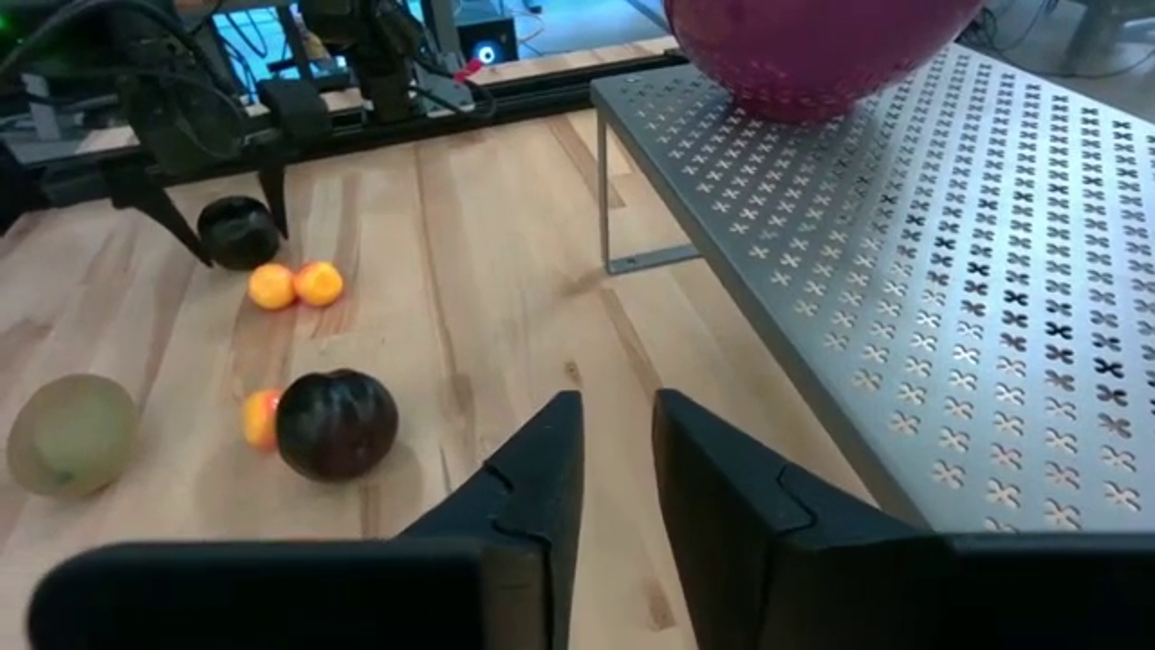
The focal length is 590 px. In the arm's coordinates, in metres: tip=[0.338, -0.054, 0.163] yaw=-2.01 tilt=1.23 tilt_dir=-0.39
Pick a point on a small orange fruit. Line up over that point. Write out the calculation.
Small orange fruit: pixel (271, 280)
Spot straight below the gripper: (638, 539)
Error right in the picture: about -0.245 m
Error up in the picture: about 0.264 m
Picture right, in the arm's axes = (cos(yaw), sin(yaw)) = (cos(-2.01), sin(-2.01)) = (-0.425, -0.905)
Picture up, in the arm's axes = (-sin(yaw), cos(yaw)) = (0.905, -0.425)
Move = error right * picture right + error up * picture up = -0.245 * (-0.425, -0.905) + 0.264 * (0.905, -0.425) = (0.343, 0.110) m
Target = tip + move = (0.338, -0.054) + (0.343, 0.110) = (0.681, 0.056) m
Distance to move = sqrt(0.343^2 + 0.110^2) = 0.360 m
Already lined up (within 0.02 m)? 0.360 >= 0.02, so no
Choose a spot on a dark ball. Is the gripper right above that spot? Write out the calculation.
Dark ball: pixel (338, 416)
Spot straight below the gripper: (638, 539)
Error right in the picture: about -0.140 m
Error up in the picture: about 0.115 m
Picture right, in the arm's axes = (cos(yaw), sin(yaw)) = (cos(-2.01), sin(-2.01)) = (-0.425, -0.905)
Picture up, in the arm's axes = (-sin(yaw), cos(yaw)) = (0.905, -0.425)
Move = error right * picture right + error up * picture up = -0.140 * (-0.425, -0.905) + 0.115 * (0.905, -0.425) = (0.164, 0.078) m
Target = tip + move = (0.338, -0.054) + (0.164, 0.078) = (0.502, 0.024) m
Distance to move = sqrt(0.164^2 + 0.078^2) = 0.182 m
Lined up (within 0.02 m)? 0.182 >= 0.02, so no
